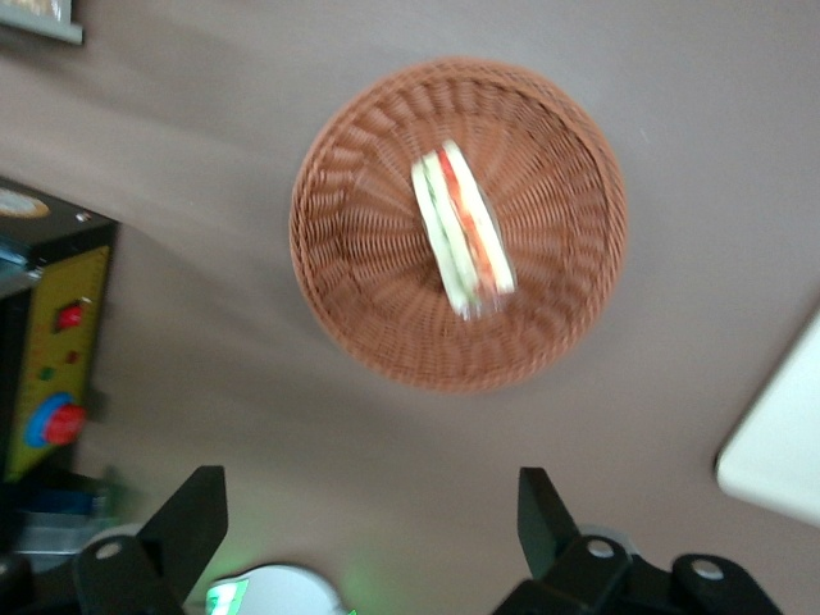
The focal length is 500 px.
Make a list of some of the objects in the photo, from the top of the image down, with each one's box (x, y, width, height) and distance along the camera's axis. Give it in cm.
brown wicker basket: [291, 58, 336, 334]; 48.9 cm
wrapped sandwich: [411, 141, 105, 178]; 39.1 cm
black and yellow machine: [0, 178, 118, 305]; 40.7 cm

